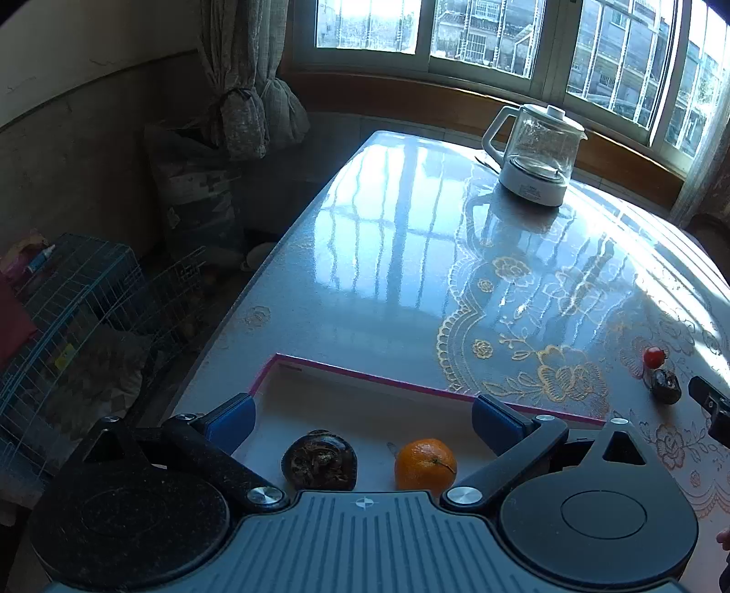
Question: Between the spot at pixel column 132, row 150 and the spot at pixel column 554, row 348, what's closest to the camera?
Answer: It's the spot at pixel column 554, row 348.

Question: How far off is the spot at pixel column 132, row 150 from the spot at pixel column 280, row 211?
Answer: They're about 73.7 cm apart.

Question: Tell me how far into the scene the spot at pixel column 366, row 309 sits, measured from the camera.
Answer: Depth: 33.0 cm.

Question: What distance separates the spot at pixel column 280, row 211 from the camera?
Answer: 138.7 cm.

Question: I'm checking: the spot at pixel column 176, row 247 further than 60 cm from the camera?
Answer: Yep

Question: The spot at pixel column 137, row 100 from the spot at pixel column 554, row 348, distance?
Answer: My estimate is 160.7 cm.

